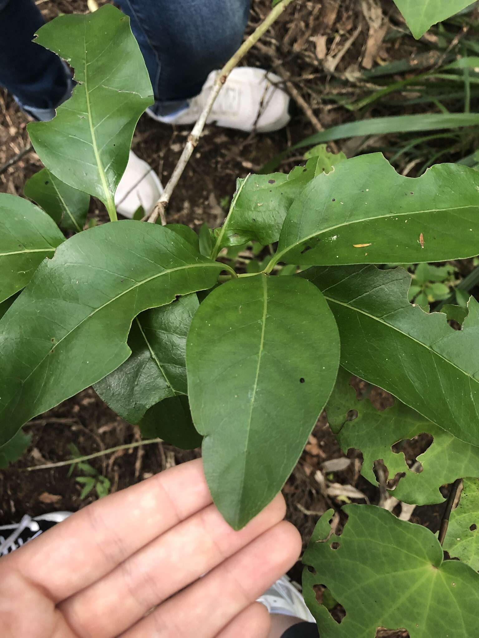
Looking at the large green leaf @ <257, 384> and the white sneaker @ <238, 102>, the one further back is the white sneaker.
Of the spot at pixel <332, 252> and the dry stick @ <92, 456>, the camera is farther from the dry stick @ <92, 456>.
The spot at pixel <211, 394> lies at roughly 32.8 cm from the camera.
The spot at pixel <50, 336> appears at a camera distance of 34.4 cm.
